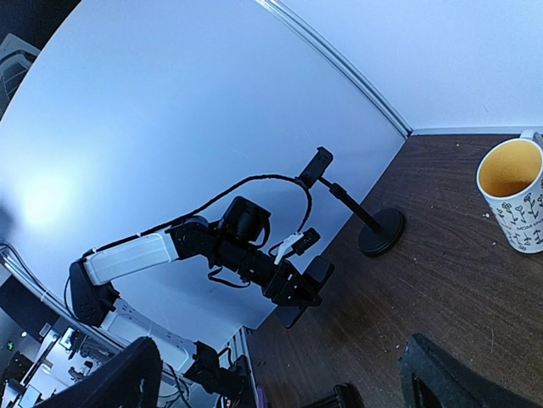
Q1. Please tell me the depth of the spot at pixel (304, 23) as seen from the camera. [mm] Just the number.
A1. 645

Q2. Of the spot at pixel (472, 25) and the spot at pixel (125, 43), which one is farther from the camera?
A2. spot at pixel (125, 43)

Q3. Need depth of the spot at pixel (509, 68) from the camera. [mm] Just the number.
A3. 319

